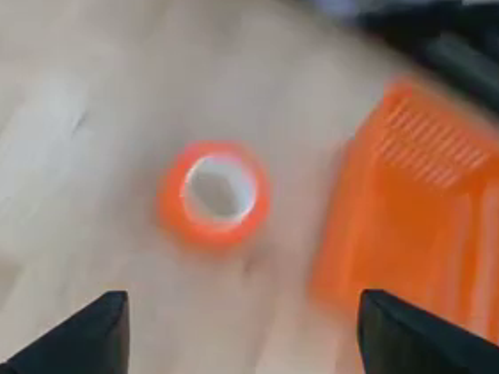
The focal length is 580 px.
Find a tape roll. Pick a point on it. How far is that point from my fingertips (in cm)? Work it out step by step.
Where the fingertips would meet: pixel (242, 309), depth ≈ 11.0 cm
Tape roll: pixel (213, 188), depth ≈ 33.3 cm
Forward = object depth - fingertip depth = 33.3 - 11.0 = 22.3 cm
Right of the fingertips ≈ 0.4 cm
Down from the fingertips ≈ -3.1 cm
Straight-line distance = √(forward² + right² + down²) = √(22.3² + 0.4² + (-3.1)²) = 22.5 cm
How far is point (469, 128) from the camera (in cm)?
37.1
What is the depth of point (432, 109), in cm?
36.5
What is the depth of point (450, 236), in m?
0.390
